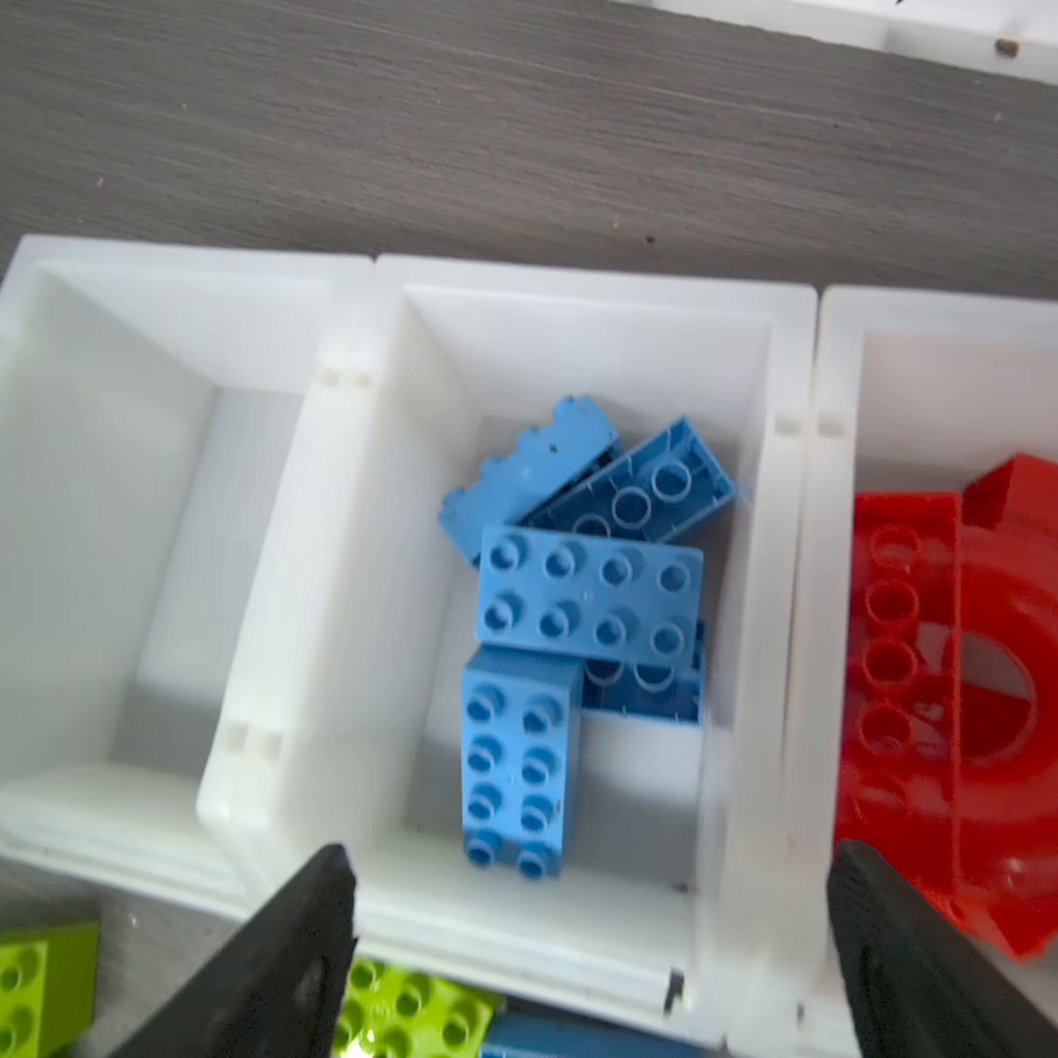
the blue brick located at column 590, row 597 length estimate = 6.1 centimetres.
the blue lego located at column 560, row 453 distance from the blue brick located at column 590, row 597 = 4.9 centimetres.
